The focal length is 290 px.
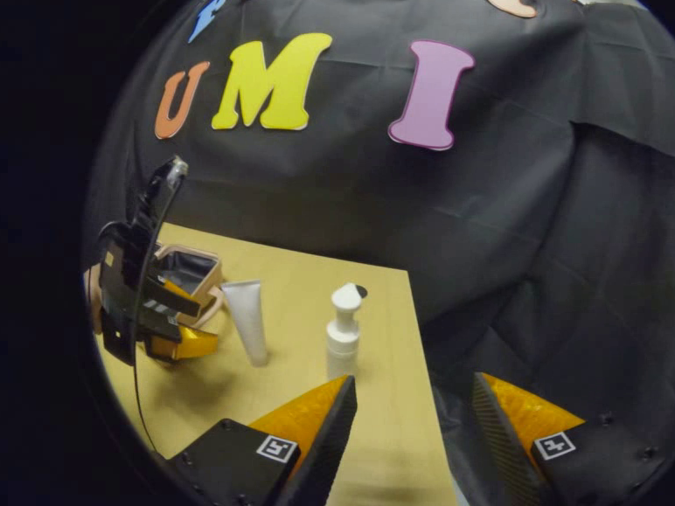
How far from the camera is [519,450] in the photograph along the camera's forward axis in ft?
0.180

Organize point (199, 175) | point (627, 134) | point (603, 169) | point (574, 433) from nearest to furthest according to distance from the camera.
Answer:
1. point (574, 433)
2. point (627, 134)
3. point (603, 169)
4. point (199, 175)

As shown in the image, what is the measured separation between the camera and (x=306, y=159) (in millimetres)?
740

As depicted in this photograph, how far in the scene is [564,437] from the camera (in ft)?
0.157

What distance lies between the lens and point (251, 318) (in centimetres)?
39.1

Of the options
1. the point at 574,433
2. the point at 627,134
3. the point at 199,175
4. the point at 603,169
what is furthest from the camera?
the point at 199,175

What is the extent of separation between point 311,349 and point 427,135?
62.7 cm

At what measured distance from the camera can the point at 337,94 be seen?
2.134ft

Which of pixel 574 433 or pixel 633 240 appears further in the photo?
pixel 633 240

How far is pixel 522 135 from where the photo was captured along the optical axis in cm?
61.3

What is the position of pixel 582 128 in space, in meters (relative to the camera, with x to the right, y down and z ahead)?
(0.680, -0.461, 0.546)

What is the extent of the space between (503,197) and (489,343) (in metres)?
0.614

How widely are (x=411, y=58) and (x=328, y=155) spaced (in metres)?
0.369

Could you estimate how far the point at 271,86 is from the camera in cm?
66.2

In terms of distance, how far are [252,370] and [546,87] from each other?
41.41 inches

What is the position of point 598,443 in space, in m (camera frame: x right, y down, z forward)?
(0.071, 0.063, 0.037)

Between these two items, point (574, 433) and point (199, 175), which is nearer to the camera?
point (574, 433)

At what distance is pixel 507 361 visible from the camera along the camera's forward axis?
792 millimetres

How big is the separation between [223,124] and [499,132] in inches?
30.33

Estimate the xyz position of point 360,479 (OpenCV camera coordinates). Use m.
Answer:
(0.004, 0.341, 0.271)

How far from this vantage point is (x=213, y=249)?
80.5 centimetres

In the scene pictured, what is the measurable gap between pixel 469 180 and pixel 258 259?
0.627 m

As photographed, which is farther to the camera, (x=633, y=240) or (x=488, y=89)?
(x=488, y=89)
